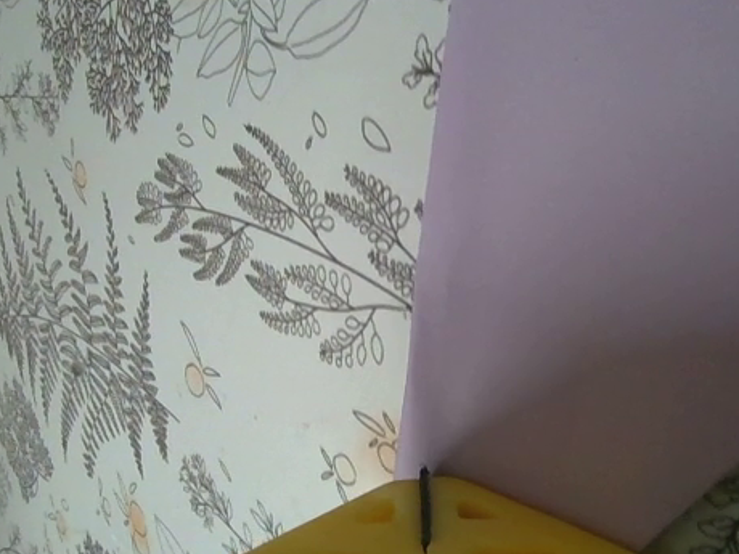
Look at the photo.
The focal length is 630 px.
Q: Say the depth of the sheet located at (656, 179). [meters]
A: 0.064 meters
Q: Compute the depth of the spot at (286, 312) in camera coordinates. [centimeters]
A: 11.7 centimeters
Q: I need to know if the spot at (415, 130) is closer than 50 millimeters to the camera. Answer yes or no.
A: no
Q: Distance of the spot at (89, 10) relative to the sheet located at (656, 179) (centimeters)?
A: 15.1 centimeters
